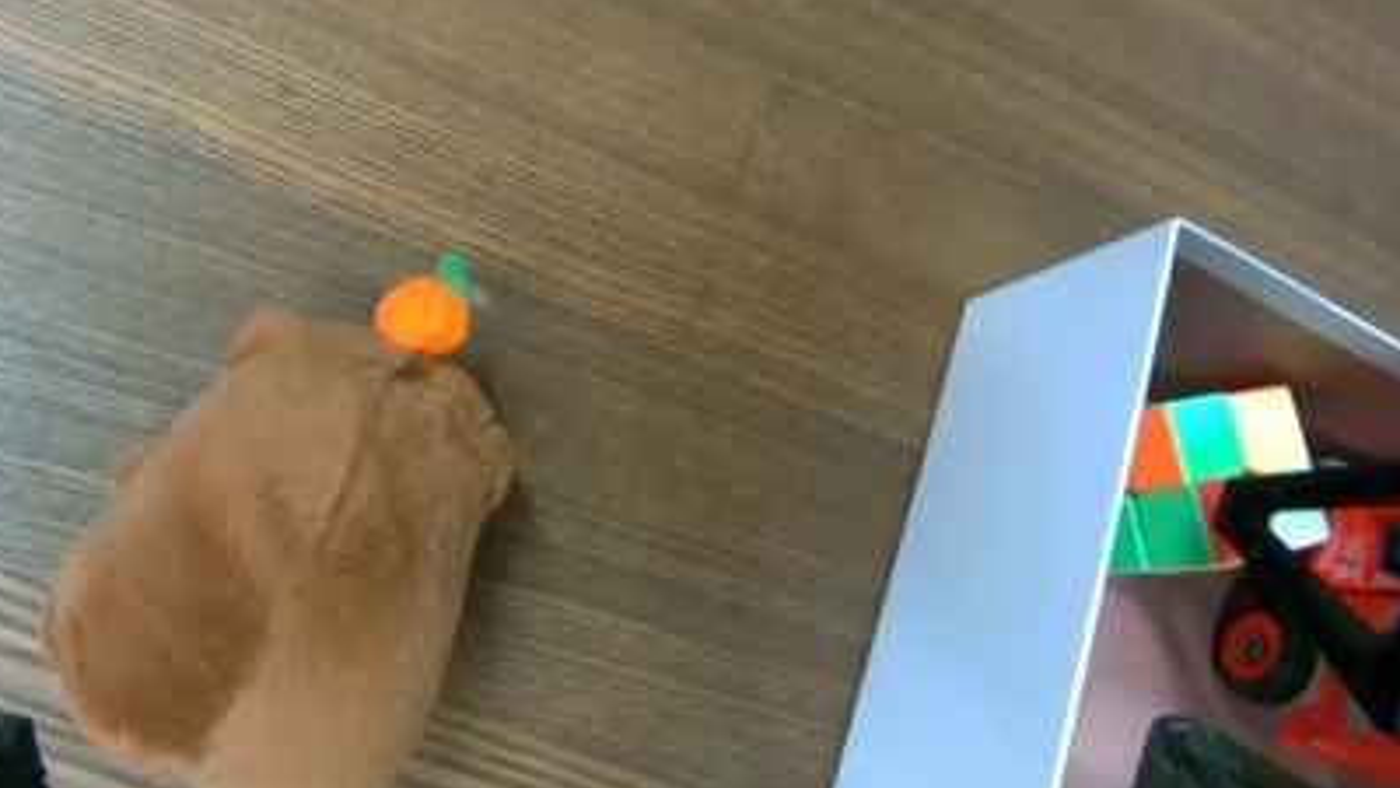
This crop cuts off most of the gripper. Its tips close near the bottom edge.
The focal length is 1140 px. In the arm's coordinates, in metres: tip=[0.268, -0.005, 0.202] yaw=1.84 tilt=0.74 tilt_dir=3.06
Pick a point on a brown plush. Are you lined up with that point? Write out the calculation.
Brown plush: pixel (253, 611)
Going straight down, the gripper lands at: (375, 687)
Offset right in the image ≈ -0.024 m
Offset up in the image ≈ 0.014 m
Image right, in the arm's axes = (cos(yaw), sin(yaw)) = (cos(1.84), sin(1.84)) = (-0.266, 0.964)
Image up, in the arm's axes = (-sin(yaw), cos(yaw)) = (-0.964, -0.266)
Move = offset right × image right + offset up × image up = -0.024 × (-0.266, 0.964) + 0.014 × (-0.964, -0.266) = (-0.007, -0.027) m
New position = tip + move = (0.268, -0.005) + (-0.007, -0.027) = (0.261, -0.032) m
Length of the move = √((-0.007)² + (-0.027)²) = 0.028 m
Lined up (within 0.02 m)? 0.028 ≥ 0.02, so no
